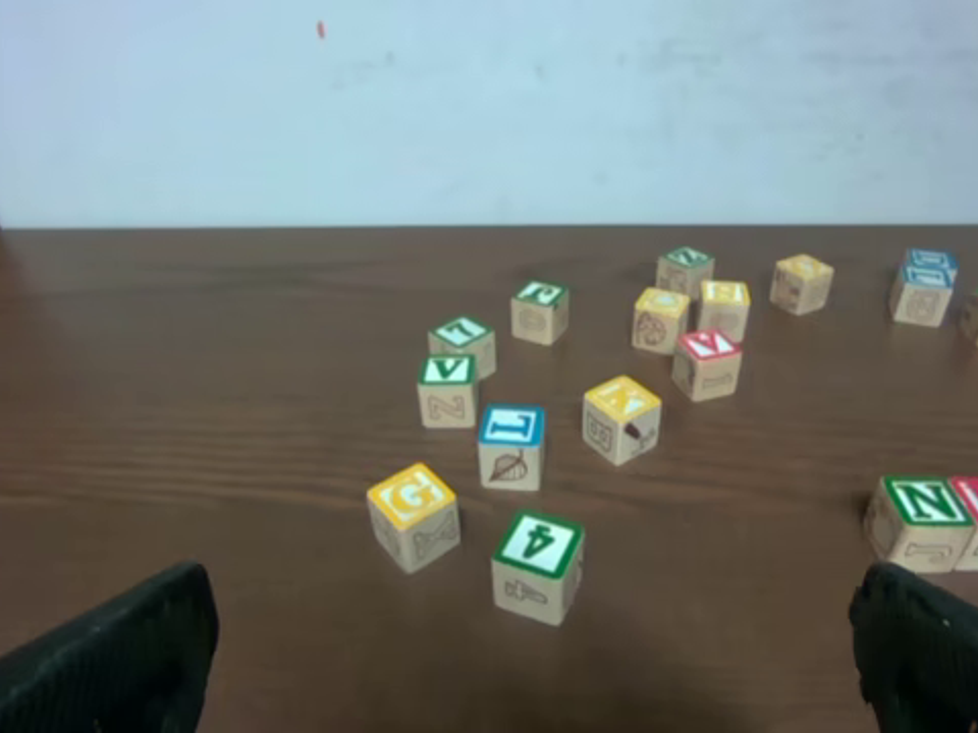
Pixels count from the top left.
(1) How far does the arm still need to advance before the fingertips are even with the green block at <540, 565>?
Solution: ~0.129 m
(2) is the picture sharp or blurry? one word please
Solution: blurry
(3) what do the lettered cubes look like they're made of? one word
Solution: wood
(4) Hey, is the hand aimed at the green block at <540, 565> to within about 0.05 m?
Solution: no
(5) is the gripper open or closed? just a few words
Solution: it's open
